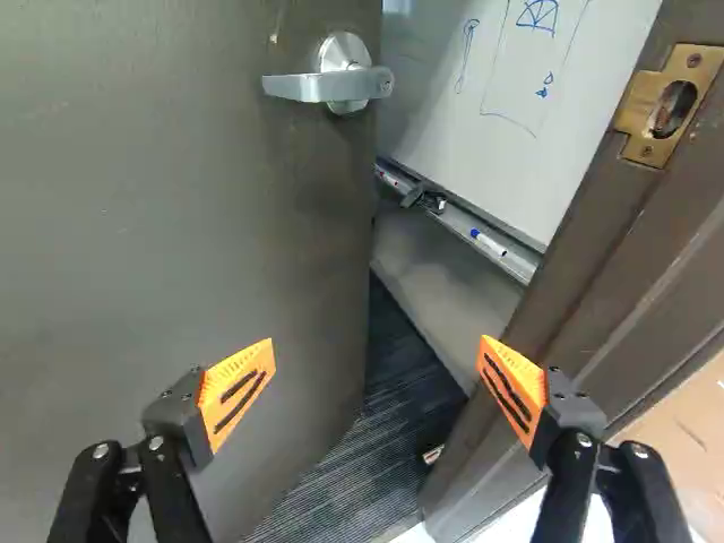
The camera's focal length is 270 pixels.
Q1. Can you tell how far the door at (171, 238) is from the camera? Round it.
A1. It's 28 cm away.

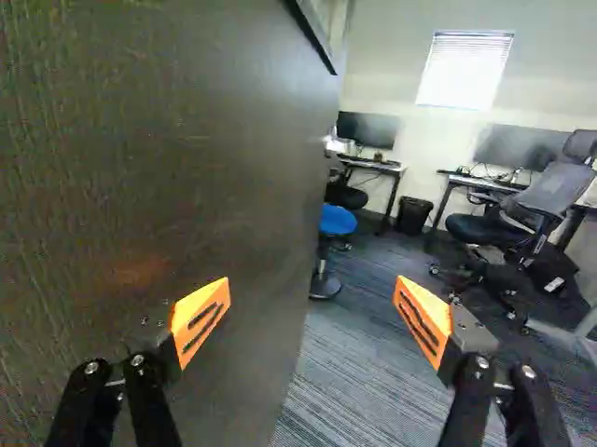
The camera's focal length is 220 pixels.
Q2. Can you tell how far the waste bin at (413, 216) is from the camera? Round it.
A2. It's 266 cm away.

